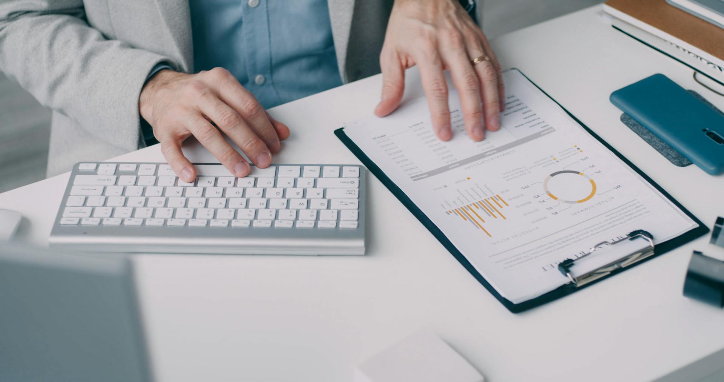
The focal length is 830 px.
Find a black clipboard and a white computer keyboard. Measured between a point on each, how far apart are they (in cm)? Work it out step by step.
Black clipboard: pixel (473, 270), depth ≈ 73.5 cm
White computer keyboard: pixel (213, 210), depth ≈ 76.7 cm
Gap in the image plane ≈ 24.2 cm
Depth gap = 76.7 - 73.5 = 3.2 cm
Total distance = sqrt(gap in the image plane^2 + depth gap^2) = sqrt(24.2^2 + 3.2^2) = 24.4 cm
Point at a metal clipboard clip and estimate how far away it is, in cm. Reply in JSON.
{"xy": [609, 263], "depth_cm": 72.8}
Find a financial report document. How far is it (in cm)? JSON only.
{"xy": [516, 188], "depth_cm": 79.7}
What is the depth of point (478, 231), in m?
0.76
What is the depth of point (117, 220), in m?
0.76
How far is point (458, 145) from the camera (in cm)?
85.0
